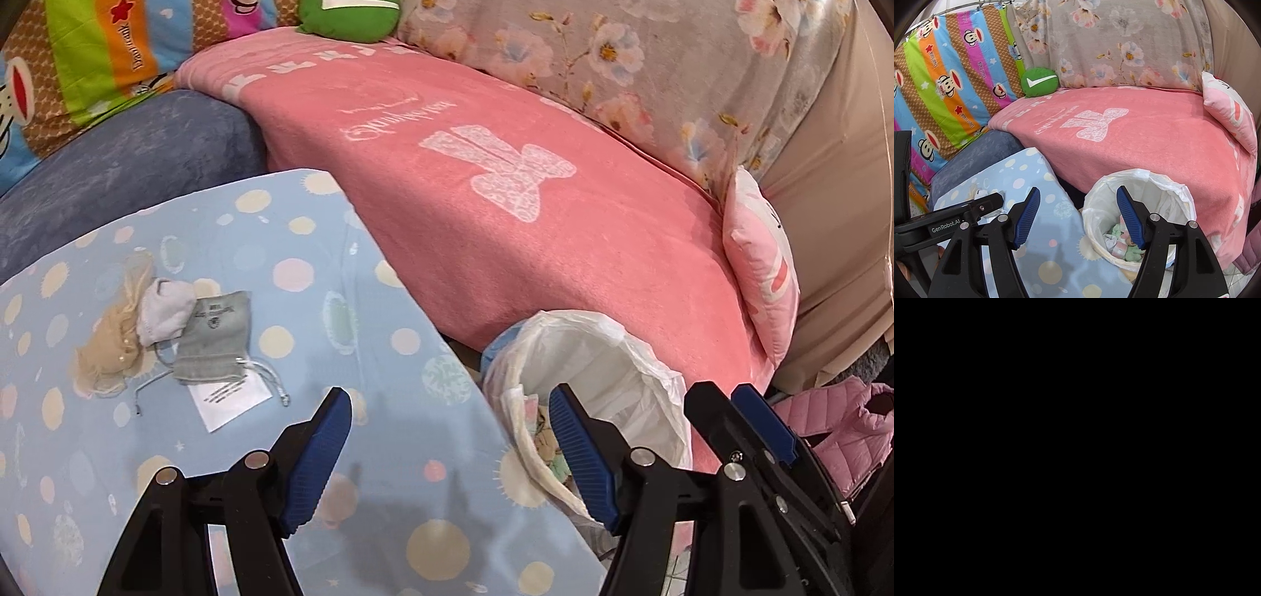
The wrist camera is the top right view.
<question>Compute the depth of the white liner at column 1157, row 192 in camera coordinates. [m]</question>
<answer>0.330</answer>
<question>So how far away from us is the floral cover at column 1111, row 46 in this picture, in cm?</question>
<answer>70.8</answer>
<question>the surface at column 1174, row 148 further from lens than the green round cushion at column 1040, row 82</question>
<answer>no</answer>
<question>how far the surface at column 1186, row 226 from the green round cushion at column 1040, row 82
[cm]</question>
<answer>134.4</answer>
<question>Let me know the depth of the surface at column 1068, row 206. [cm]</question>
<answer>33.8</answer>
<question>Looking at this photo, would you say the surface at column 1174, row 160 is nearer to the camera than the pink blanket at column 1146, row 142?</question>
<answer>yes</answer>
